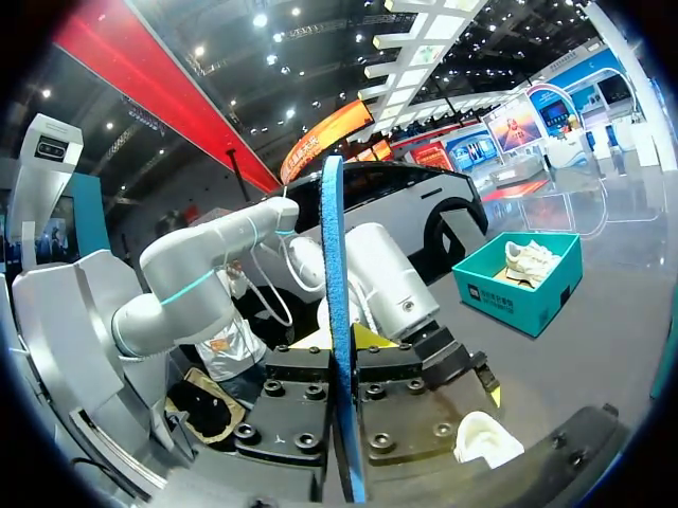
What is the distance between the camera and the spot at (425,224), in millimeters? The depth is 2739 mm.
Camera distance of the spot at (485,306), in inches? I'd say 22.3 in.
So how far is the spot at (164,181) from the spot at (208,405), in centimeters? I get 695.9 cm.
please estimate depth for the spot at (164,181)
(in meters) Maybe 5.259 m.
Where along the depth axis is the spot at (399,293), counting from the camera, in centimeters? I'd say 30.0 cm.
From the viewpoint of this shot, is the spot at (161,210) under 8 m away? yes
